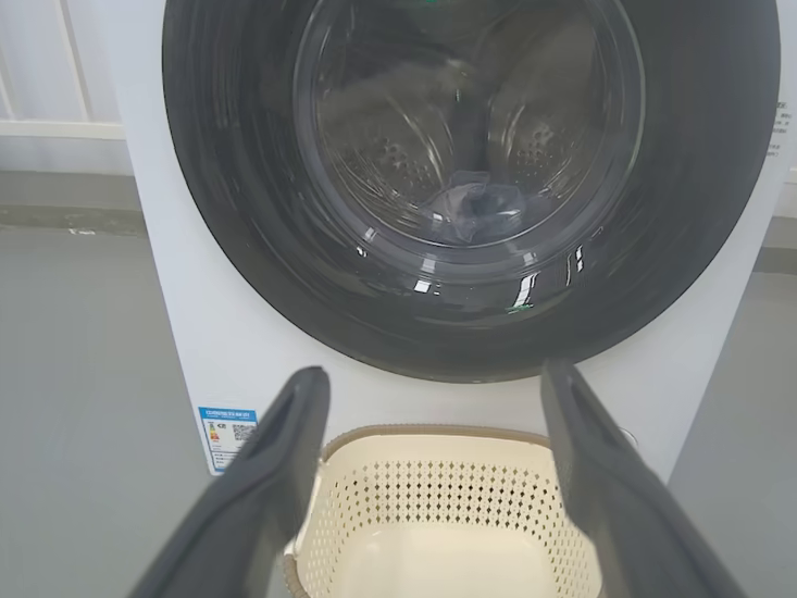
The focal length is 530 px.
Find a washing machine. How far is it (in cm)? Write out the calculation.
Location: (467, 101)
Opposite edges: (138, 190), (777, 190)
Size in pixels = 777 - 138 = 639 px
Actual size ~ 55.5 cm
Depth = focal length * actual size / size in pixels = 530 * 55.5 / 639 = 46.0 cm
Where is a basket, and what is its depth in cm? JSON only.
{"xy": [443, 569], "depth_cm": 56.5}
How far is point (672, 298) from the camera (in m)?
0.464
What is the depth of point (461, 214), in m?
0.514
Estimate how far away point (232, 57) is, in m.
0.385
